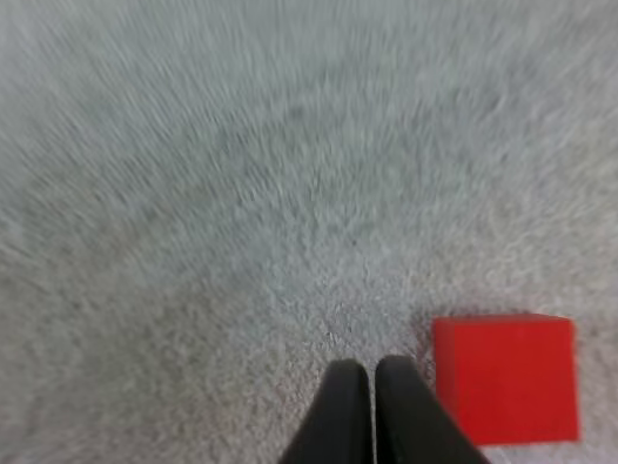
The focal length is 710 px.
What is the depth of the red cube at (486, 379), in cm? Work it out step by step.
Actual size ≈ 4.8 cm
Opposite edges: (436, 382), (575, 376)
Size in pixels = √((575 - 436)² + (382 - 376)²) = 139 px
Depth = focal length × actual size / size in pixels = 710 × 4.8 / 139 = 24.5 cm
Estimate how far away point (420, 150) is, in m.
0.28
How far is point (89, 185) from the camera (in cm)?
27.1
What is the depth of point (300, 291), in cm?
27.0
